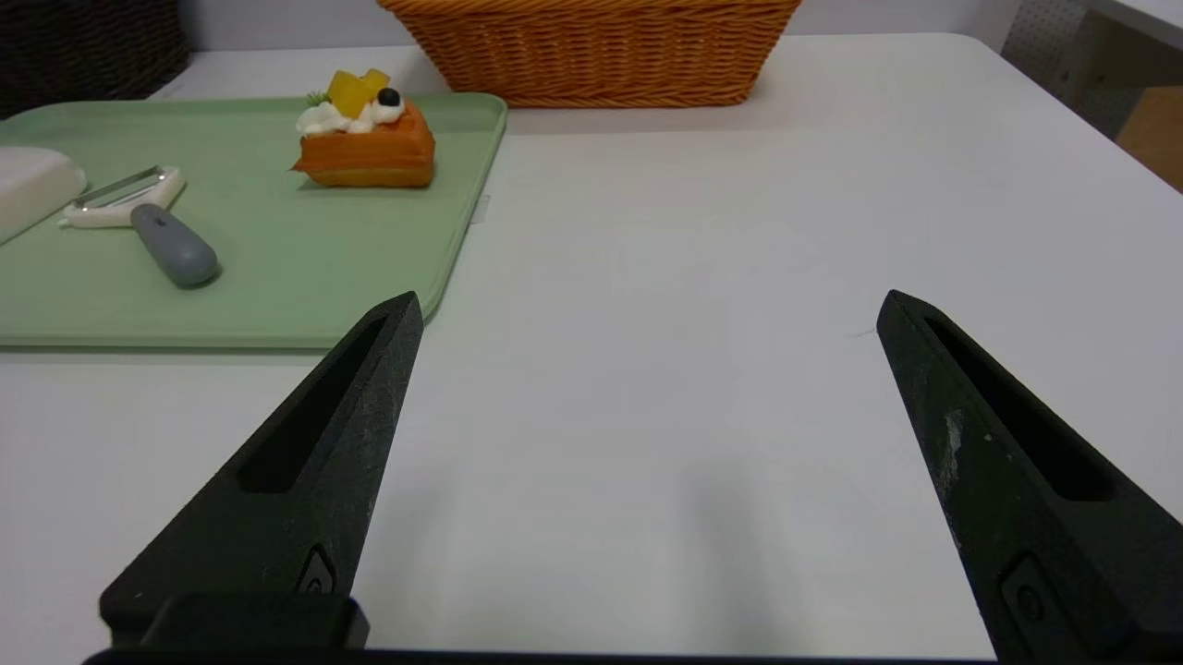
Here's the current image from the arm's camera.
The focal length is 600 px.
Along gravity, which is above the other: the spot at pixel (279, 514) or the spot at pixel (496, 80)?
The spot at pixel (279, 514) is higher.
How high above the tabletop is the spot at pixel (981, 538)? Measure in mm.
It's 105mm up.
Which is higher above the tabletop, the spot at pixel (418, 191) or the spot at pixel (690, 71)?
It's the spot at pixel (690, 71).
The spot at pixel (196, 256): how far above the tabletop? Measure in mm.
Its height is 18mm.
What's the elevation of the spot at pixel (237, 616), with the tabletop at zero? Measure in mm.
It's 128mm up.
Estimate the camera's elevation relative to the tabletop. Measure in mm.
It's 184mm up.
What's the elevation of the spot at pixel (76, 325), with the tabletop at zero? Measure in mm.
It's 0mm up.
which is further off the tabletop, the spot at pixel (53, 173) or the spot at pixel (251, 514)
The spot at pixel (251, 514) is higher.
